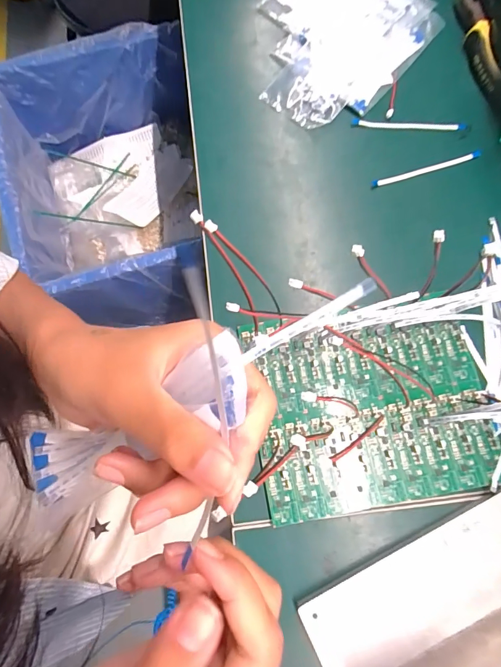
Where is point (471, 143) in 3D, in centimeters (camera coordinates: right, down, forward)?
(22.7, -19.6, 38.3)

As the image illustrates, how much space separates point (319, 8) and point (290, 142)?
0.17 meters

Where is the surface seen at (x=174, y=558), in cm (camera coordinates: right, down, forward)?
(-2.9, 8.6, 14.3)

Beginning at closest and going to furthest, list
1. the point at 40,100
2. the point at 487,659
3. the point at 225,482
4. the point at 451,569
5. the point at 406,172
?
1. the point at 225,482
2. the point at 487,659
3. the point at 451,569
4. the point at 406,172
5. the point at 40,100

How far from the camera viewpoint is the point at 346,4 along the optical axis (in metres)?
0.41

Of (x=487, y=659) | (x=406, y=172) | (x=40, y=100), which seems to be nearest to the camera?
(x=487, y=659)

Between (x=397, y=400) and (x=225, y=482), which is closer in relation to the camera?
(x=225, y=482)

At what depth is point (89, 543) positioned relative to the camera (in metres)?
0.38

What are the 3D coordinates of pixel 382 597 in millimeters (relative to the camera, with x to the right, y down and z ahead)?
(99, 198, 279)

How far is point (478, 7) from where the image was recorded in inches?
15.97

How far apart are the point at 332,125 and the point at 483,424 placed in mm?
320

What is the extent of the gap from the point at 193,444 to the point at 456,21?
1.742 ft

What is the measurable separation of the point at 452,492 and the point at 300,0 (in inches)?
20.80

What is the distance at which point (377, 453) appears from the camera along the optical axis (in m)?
0.31

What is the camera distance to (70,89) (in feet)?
2.04

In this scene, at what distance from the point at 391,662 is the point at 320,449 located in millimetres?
153

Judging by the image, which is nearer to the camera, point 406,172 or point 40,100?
point 406,172

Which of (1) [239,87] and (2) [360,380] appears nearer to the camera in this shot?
(2) [360,380]

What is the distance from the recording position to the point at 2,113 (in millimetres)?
562

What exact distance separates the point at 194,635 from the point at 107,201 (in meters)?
0.70

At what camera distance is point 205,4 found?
1.427 feet

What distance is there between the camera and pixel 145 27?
1.943ft

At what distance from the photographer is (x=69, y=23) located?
752mm
